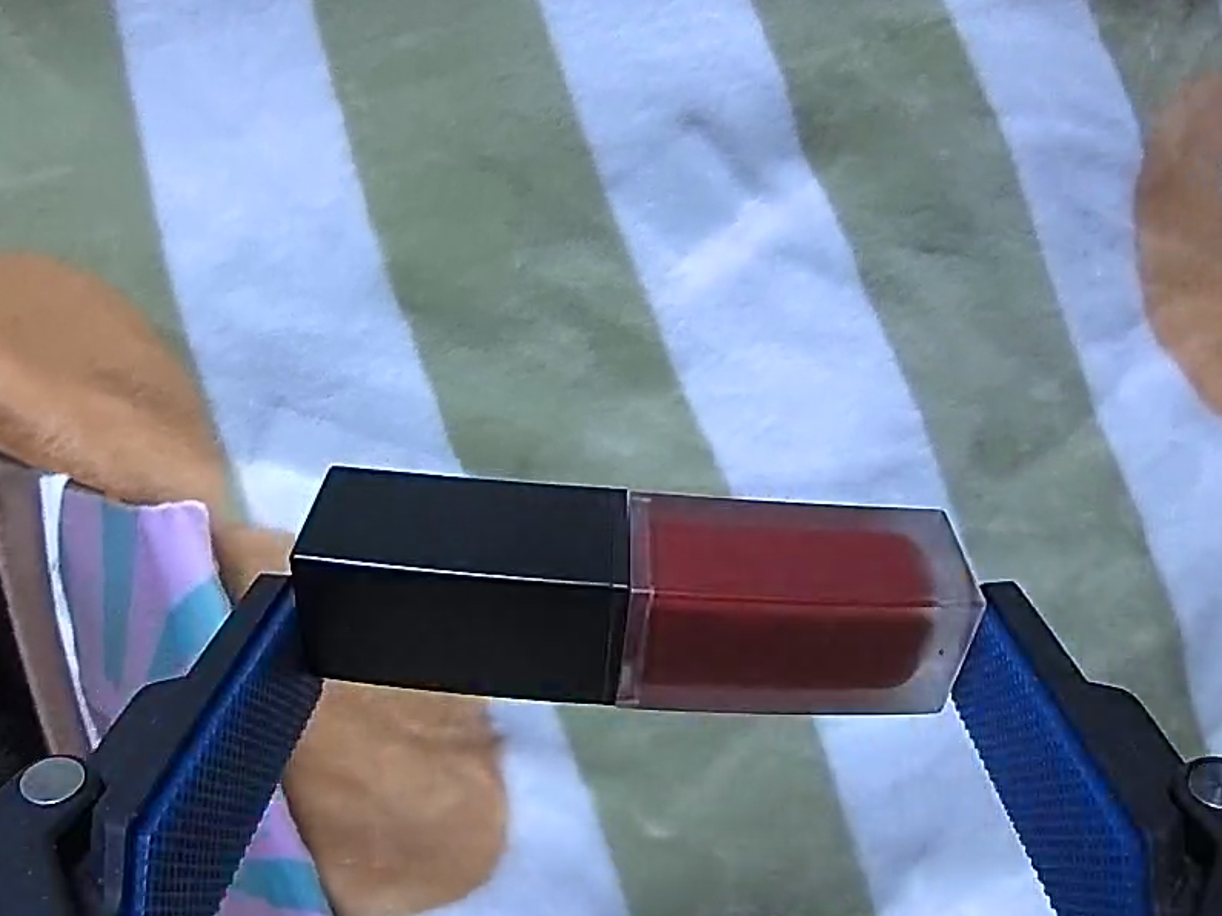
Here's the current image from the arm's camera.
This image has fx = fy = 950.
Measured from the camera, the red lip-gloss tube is 10.5 centimetres away.
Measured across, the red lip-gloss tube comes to 2.6 centimetres.
